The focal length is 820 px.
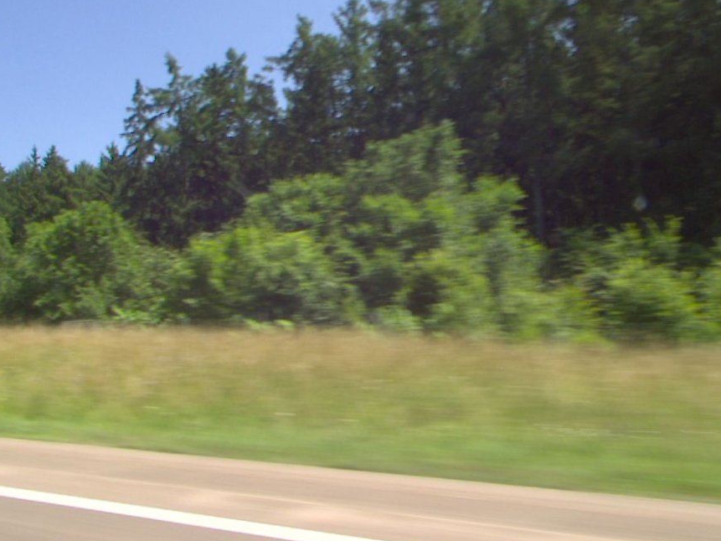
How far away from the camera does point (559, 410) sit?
12443 millimetres

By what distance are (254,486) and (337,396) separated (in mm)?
6187

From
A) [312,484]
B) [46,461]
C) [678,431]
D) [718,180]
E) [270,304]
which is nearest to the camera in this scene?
[312,484]

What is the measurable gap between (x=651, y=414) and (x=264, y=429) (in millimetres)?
5661

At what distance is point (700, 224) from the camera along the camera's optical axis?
44354 mm

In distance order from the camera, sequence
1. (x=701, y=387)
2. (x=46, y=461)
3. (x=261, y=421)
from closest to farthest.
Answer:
(x=46, y=461), (x=701, y=387), (x=261, y=421)

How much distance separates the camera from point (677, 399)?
11912 mm

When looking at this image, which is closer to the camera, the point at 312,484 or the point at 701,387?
the point at 312,484

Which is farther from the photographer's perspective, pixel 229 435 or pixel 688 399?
pixel 229 435

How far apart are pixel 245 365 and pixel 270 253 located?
1607 cm

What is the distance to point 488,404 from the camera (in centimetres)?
1316

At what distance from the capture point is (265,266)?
30.5 m

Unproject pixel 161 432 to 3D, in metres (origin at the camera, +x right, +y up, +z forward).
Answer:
(-3.15, -2.46, 12.77)

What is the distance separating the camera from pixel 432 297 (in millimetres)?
25202

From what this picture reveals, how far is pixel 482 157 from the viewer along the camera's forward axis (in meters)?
53.2

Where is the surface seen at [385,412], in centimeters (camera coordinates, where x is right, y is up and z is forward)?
(40, -222, 1332)

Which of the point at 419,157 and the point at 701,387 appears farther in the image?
the point at 419,157

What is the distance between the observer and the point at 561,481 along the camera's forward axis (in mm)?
8138

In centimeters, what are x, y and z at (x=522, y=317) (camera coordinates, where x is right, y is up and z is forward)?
(451, -129, 2309)

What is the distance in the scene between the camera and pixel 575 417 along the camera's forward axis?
36.4ft

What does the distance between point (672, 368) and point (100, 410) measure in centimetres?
995

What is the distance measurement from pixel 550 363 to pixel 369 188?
2431 cm

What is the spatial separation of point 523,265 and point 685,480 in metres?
30.2
